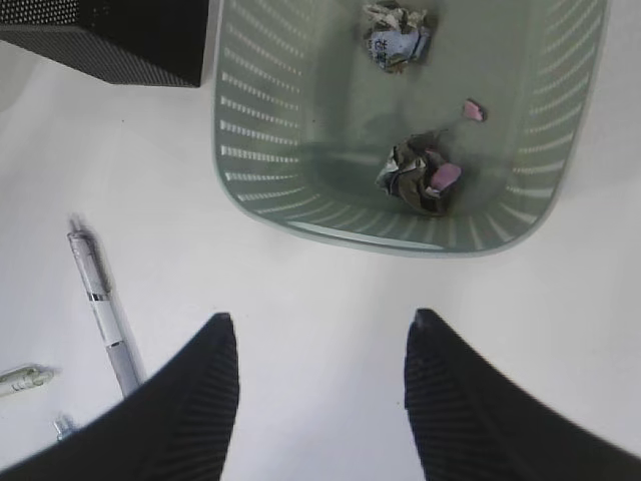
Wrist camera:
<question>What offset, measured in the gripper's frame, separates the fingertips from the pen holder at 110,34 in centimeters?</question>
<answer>Go 9.8 cm left, 5.6 cm up and 16.2 cm forward.</answer>
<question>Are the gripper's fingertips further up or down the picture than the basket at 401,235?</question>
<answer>In the picture, the gripper's fingertips appear further down.</answer>
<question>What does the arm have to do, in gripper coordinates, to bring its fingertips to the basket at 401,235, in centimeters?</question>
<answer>Using the gripper's own axes, the move from the fingertips to the basket at 401,235 is 4.1 cm right, 2.7 cm down and 10.3 cm forward.</answer>
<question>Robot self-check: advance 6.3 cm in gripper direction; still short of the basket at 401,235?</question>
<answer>yes</answer>
